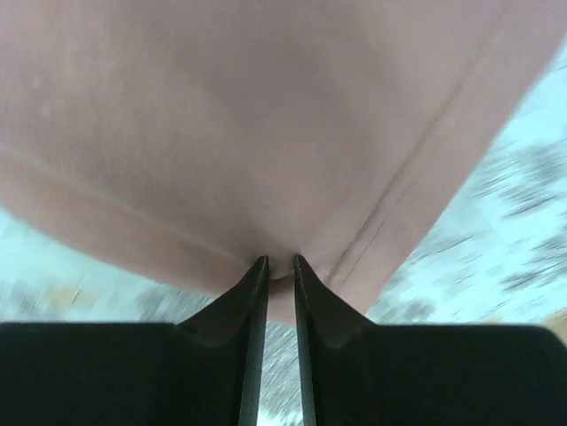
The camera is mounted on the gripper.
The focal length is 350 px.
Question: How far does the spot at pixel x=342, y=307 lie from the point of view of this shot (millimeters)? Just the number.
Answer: 90

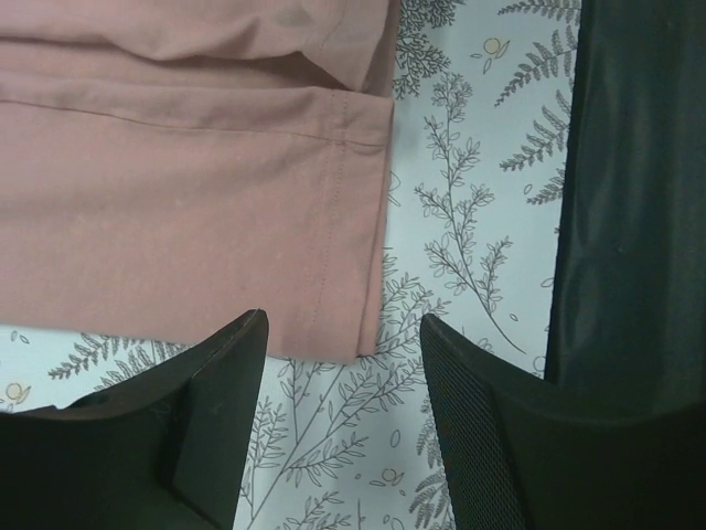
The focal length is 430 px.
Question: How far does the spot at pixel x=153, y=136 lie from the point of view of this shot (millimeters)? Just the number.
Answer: 202

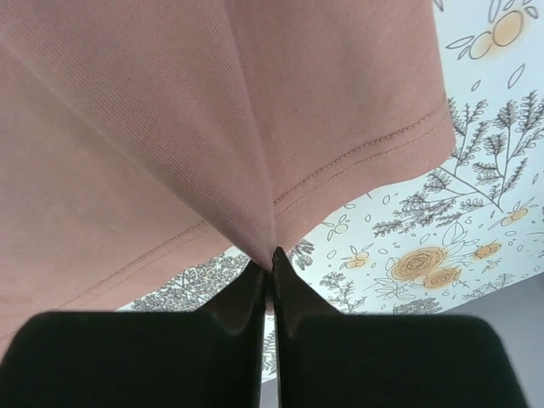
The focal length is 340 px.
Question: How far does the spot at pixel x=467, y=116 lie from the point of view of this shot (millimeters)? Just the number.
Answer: 148

